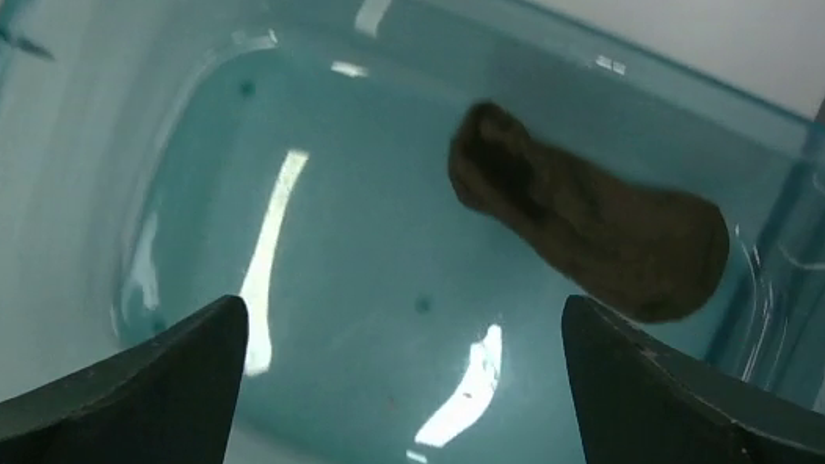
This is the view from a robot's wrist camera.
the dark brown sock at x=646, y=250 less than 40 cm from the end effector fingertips Yes.
